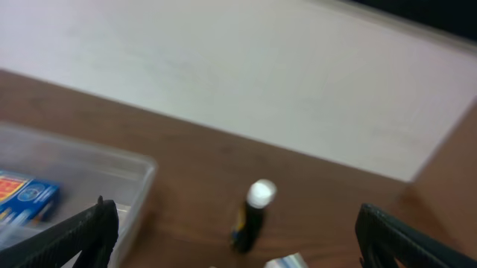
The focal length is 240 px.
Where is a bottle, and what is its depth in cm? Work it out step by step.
Position in the image: (246, 231)
Edge pixels: (239, 210), (263, 220)
Apparent span = sqrt((263 - 239)^2 + (220 - 210)^2) = 26 px
Real span ≈ 3.6 cm
Depth = focal length * real span / apparent span = 240 * 3.6 / 26 = 33.2 cm
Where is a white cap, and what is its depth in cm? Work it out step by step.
Position in the image: (262, 190)
Edge pixels: (250, 188), (272, 199)
Apparent span = sqrt((272 - 250)^2 + (199 - 188)^2) = 25 px
Real span ≈ 3.2 cm
Depth = focal length * real span / apparent span = 240 * 3.2 / 25 = 30.7 cm
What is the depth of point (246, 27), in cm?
52.5
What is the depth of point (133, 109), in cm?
63.9
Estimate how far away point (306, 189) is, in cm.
54.3
